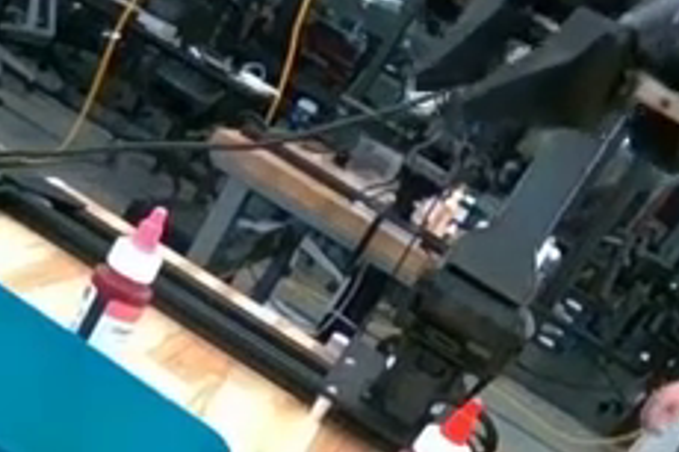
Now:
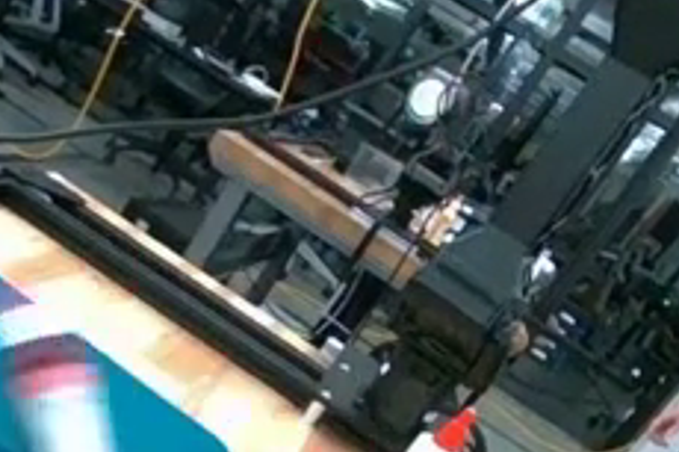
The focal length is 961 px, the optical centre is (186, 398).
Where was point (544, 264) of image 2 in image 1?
[548, 251]
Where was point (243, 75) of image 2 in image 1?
[240, 73]
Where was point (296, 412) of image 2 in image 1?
[303, 408]
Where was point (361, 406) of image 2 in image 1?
[368, 400]
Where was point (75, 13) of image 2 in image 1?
[70, 17]
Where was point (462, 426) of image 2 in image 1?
[469, 417]
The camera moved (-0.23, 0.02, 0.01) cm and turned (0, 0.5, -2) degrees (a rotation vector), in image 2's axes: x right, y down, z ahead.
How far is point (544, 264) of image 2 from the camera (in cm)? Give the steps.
Same point in image 1: (548, 251)
Lens distortion: small
Corrected for the turn = (548, 251) rotated by (0, -0.5, 2) degrees = (543, 264)
Disparity in x = 543 - 544 = -1 px, too small to triangulate
Estimated depth ~ 69.4 cm
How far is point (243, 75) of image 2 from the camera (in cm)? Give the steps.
Same point in image 1: (240, 73)
Lens distortion: small
Corrected for the turn = (240, 73) rotated by (0, -0.5, 2) degrees = (243, 75)
Disparity in x = 243 - 243 = 0 px, too small to triangulate
Estimated depth ~ 356.5 cm
